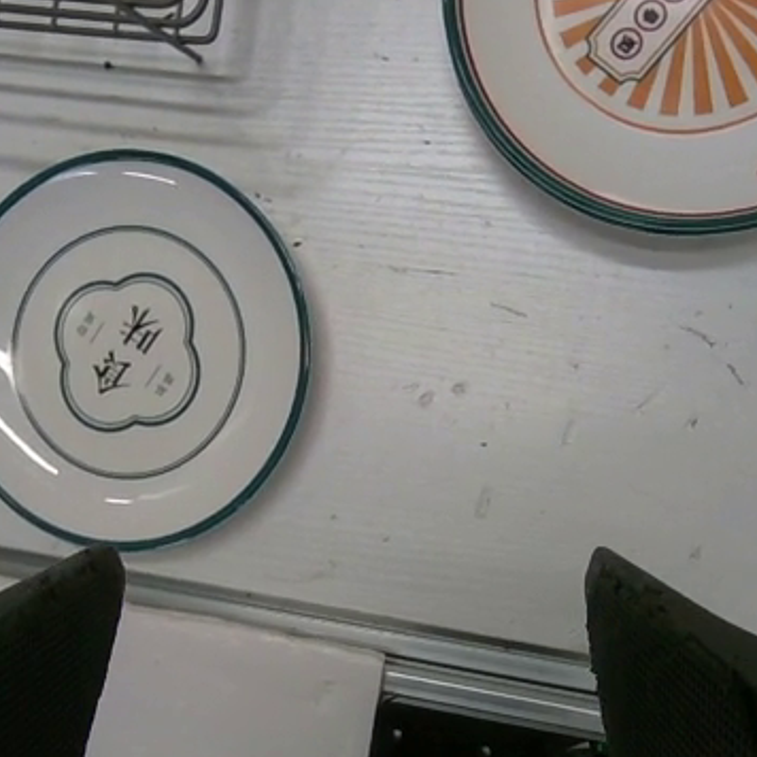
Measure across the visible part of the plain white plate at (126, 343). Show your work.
Real size ~ 18.0 cm
Edge pixels: (126, 152), (126, 545)
Size in the image = 545 - 152 = 393 px
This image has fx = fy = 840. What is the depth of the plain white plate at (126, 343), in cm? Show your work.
Distance from the camera = focal length * real size / size in the image = 840 * 18.0 / 393 = 38.5 cm
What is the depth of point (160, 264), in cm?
38.3
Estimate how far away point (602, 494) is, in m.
0.359
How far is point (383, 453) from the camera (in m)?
0.375
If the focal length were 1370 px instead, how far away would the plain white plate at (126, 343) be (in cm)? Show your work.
Distance from the camera = focal length * real size / size in the image = 1370 * 18.0 / 393 = 62.7 cm
